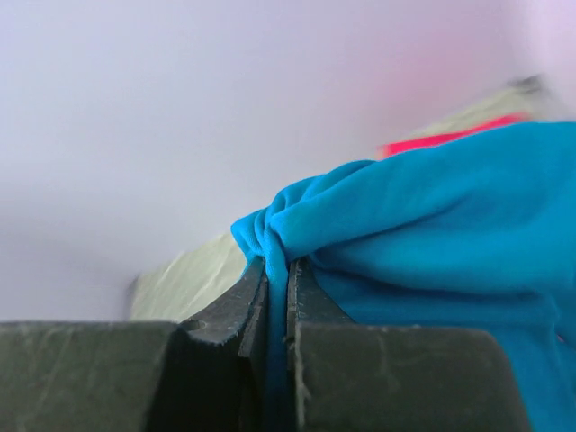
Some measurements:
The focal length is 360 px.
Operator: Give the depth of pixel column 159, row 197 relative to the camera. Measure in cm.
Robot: Somewhere near 82.9 centimetres.
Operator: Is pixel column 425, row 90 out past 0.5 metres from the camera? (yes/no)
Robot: yes
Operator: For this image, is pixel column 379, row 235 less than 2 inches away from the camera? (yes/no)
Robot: no
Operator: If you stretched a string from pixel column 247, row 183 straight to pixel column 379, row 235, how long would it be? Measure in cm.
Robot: About 69.2 centimetres apart.
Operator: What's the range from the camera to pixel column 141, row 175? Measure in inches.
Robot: 30.2 inches.
